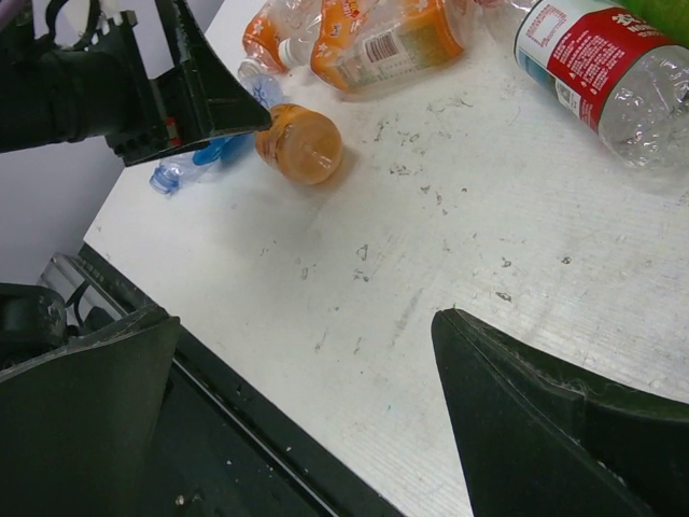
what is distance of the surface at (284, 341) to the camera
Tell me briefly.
Seen from the camera, the surface at (284, 341) lies at a depth of 40.4 centimeters.
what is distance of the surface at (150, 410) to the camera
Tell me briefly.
Seen from the camera, the surface at (150, 410) lies at a depth of 12.5 centimeters.
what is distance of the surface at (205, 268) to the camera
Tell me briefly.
Seen from the camera, the surface at (205, 268) lies at a depth of 49.8 centimeters.
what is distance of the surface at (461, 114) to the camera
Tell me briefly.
Seen from the camera, the surface at (461, 114) lies at a depth of 39.6 centimeters.
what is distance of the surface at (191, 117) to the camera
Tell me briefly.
Seen from the camera, the surface at (191, 117) lies at a depth of 30.4 centimeters.
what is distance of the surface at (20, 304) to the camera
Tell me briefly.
Seen from the camera, the surface at (20, 304) lies at a depth of 40.5 centimeters.
